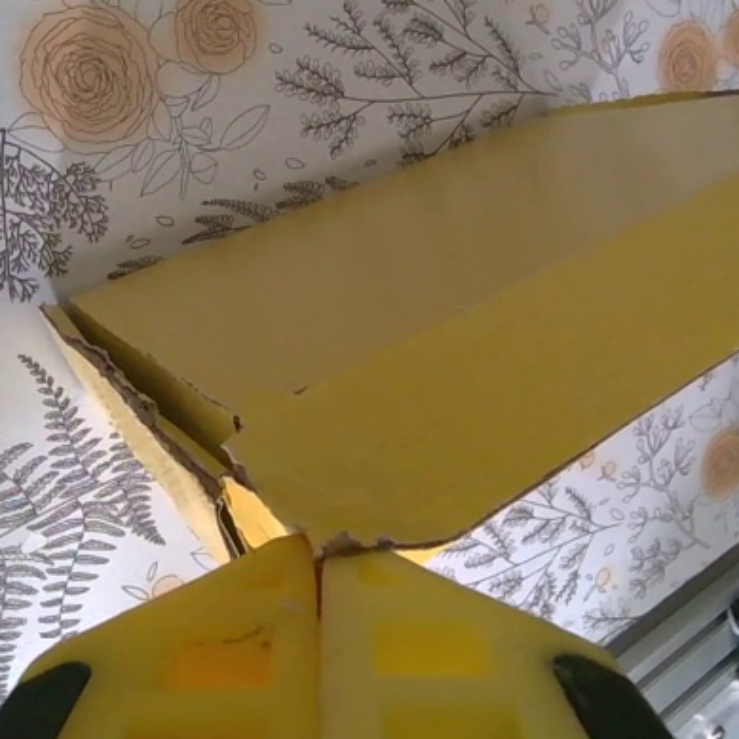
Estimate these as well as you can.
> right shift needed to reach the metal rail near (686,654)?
Yes
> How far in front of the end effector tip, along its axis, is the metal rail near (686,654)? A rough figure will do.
Something like 20 centimetres.
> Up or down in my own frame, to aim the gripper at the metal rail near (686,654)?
You'd move down.
